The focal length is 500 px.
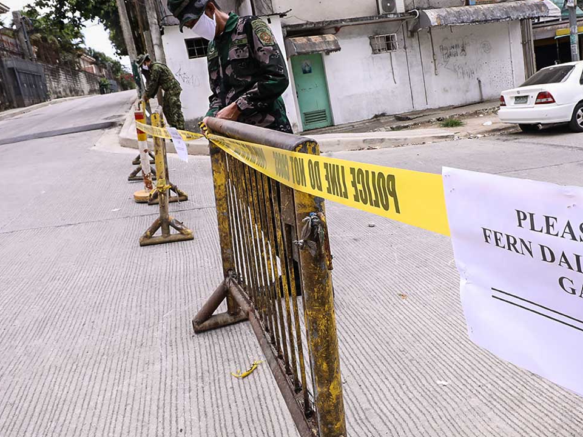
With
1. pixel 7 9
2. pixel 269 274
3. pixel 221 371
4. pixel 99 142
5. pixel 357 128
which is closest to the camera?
pixel 269 274

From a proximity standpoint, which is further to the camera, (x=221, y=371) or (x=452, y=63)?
(x=452, y=63)

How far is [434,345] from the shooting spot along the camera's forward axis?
9.06 ft

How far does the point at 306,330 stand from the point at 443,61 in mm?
18109

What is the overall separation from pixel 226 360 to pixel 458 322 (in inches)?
54.1

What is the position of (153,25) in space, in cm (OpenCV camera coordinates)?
(-420, -593, 1538)

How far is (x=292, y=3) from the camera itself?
15524 millimetres

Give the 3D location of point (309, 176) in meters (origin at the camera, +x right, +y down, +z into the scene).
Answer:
(0.05, -0.12, 1.45)

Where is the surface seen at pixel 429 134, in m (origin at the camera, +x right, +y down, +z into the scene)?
(3.16, -1.93, 11.15)

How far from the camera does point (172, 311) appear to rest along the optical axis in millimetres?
3548

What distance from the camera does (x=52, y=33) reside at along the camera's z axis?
1284 inches

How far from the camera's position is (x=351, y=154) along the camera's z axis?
1023 cm

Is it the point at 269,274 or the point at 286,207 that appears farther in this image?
the point at 269,274

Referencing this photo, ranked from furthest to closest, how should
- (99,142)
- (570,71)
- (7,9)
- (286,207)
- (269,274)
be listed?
(7,9), (99,142), (570,71), (269,274), (286,207)

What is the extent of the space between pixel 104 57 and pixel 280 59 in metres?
86.6

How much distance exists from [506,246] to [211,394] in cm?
190

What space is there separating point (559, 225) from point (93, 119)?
72.2ft

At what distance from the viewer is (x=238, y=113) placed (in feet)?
11.3

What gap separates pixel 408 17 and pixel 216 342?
16115 millimetres

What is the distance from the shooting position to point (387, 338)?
2.90 metres

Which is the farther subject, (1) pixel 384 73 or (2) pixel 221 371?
(1) pixel 384 73

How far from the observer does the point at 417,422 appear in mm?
2191

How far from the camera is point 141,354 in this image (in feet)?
9.94
